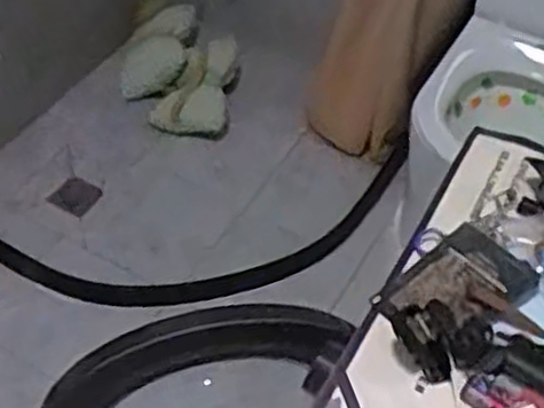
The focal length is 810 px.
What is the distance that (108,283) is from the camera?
160.3cm

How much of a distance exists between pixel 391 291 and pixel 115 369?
0.352 metres

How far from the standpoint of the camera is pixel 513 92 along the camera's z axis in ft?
5.455

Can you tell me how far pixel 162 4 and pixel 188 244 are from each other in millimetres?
698

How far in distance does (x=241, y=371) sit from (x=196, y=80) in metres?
1.145

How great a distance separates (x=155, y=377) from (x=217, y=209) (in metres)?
0.937

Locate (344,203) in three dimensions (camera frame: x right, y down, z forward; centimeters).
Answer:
(15.9, -0.1, 182.4)

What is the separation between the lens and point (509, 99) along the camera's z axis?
5.480 feet

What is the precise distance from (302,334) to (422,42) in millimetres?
1185

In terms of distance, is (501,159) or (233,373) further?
(233,373)

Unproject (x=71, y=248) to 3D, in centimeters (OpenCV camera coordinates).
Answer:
(-42.0, 9.3, 166.2)

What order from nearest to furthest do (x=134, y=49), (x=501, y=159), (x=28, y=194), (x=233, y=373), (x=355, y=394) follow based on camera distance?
(x=355, y=394) → (x=501, y=159) → (x=233, y=373) → (x=28, y=194) → (x=134, y=49)

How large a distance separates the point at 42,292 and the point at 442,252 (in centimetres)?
105.5

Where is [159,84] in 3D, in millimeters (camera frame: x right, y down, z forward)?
(-270, -288, 1927)

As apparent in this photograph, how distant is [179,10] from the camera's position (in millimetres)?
2022

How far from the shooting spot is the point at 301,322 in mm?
870

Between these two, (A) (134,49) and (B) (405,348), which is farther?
(A) (134,49)

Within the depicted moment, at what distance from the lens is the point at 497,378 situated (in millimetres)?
623

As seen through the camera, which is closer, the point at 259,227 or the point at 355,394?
the point at 355,394

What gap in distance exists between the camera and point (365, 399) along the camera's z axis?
609 millimetres

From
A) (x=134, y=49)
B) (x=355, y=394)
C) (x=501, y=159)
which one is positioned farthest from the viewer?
(x=134, y=49)

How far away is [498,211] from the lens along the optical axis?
736mm

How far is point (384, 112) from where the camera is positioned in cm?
185.0
